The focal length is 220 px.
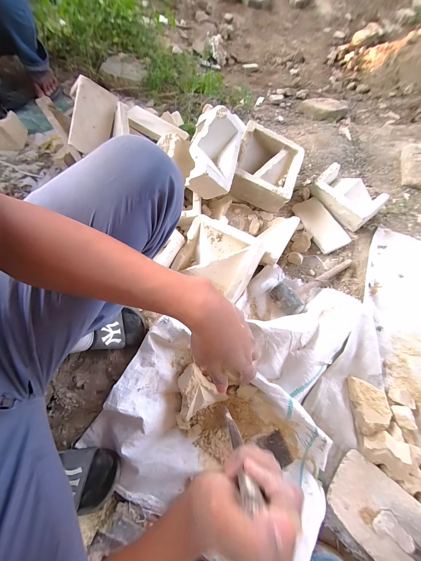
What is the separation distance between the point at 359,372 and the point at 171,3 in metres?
2.523

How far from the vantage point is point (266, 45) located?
1.698 m

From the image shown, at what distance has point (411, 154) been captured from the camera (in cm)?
81.4

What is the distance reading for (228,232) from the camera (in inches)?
22.78

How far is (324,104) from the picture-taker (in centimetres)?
124.9

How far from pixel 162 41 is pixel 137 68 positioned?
0.601 m

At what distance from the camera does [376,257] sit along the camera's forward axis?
2.306ft

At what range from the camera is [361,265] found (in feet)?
2.347

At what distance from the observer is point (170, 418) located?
1.761ft

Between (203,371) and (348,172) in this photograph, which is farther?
(348,172)

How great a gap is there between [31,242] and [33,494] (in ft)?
1.091

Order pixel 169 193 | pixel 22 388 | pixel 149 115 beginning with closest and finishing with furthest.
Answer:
pixel 169 193, pixel 22 388, pixel 149 115

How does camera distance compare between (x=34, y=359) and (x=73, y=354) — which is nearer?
(x=34, y=359)

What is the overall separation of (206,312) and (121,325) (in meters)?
0.422

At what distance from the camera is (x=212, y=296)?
0.775 ft

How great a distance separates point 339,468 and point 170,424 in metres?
0.389

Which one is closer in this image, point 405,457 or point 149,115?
point 405,457

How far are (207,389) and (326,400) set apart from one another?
0.293 m

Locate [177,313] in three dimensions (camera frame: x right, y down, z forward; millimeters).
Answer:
(-34, 34, 223)

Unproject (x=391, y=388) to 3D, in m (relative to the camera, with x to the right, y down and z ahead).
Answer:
(0.471, 0.283, 0.571)

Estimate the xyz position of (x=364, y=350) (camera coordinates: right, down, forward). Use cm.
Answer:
(40.2, 18.3, 57.3)

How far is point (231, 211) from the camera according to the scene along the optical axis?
73.1 centimetres

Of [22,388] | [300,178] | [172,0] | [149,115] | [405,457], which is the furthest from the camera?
[172,0]
